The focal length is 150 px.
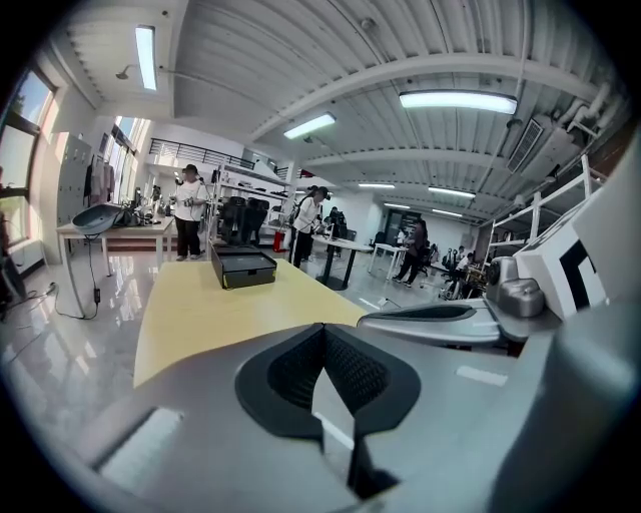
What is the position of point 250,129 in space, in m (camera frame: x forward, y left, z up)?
(6.741, 4.305, 7.066)

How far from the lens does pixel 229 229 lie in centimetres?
558.1

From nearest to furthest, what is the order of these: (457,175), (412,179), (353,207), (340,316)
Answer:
(340,316), (457,175), (412,179), (353,207)

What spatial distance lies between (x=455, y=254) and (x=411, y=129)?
36.394ft

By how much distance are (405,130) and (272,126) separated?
249.40 inches

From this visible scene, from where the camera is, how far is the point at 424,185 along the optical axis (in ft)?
34.18

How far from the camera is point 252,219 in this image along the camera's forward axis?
549.2 centimetres

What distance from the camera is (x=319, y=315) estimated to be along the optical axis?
1.01m

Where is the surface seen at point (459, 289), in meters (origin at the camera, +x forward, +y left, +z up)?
(7.007, -7.814, -2.164)

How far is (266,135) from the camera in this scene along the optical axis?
24.339ft

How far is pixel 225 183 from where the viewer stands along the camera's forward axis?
6359 millimetres

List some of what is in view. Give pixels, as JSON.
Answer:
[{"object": "box", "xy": [243, 266]}]

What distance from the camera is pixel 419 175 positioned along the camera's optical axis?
9332mm

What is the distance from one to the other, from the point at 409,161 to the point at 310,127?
6.38 metres

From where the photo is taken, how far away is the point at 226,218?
575.3cm

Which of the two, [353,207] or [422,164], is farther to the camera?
[353,207]

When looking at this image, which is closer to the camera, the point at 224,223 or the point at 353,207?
the point at 224,223

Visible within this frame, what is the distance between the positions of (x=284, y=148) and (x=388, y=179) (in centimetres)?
859.1
